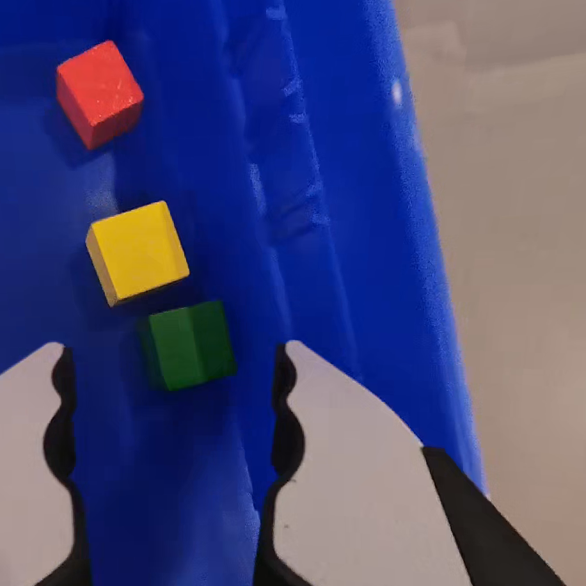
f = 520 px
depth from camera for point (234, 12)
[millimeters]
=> 149 millimeters
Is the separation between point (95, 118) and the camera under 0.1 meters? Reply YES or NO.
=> NO
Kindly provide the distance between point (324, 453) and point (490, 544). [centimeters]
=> 2.7 centimeters
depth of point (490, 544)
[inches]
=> 3.0 inches
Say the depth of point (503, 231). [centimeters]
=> 25.9 centimeters
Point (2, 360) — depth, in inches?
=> 6.2 inches
